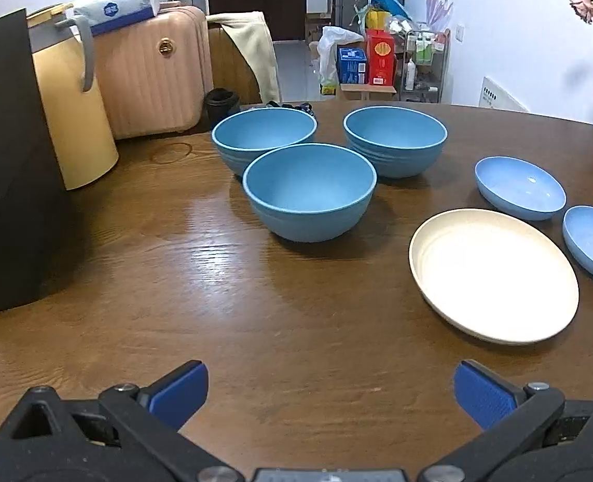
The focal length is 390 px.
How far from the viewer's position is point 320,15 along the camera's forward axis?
4.31 m

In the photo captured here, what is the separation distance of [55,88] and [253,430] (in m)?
0.57

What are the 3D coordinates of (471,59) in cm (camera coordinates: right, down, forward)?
(86.0, -94.2, 167.7)

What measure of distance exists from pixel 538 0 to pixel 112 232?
1.52 meters

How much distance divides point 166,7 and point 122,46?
11.9cm

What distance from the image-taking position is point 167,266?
1.464 ft

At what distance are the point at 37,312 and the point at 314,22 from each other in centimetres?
489.6

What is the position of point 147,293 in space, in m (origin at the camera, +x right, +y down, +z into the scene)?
(-0.171, 0.057, 0.416)

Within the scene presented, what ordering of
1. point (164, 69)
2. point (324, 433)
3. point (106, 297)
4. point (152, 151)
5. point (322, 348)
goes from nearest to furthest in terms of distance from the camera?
point (324, 433) → point (322, 348) → point (106, 297) → point (164, 69) → point (152, 151)

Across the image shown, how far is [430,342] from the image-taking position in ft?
1.14

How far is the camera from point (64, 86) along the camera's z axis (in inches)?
19.75

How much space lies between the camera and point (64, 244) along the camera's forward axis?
0.49 m

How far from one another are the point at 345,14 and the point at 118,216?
2.97 meters

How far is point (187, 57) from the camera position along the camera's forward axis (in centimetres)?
62.2

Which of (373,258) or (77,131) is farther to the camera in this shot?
(77,131)

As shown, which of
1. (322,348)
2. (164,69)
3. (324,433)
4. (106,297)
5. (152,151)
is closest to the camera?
(324,433)

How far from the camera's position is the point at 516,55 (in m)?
1.25

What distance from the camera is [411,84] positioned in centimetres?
214.8

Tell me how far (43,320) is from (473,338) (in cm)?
48.4

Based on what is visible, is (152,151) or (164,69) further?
(152,151)

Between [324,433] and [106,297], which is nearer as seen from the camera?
[324,433]

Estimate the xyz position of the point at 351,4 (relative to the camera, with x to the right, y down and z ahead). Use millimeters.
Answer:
(400, -1942, 2733)

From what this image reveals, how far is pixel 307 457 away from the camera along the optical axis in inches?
10.73
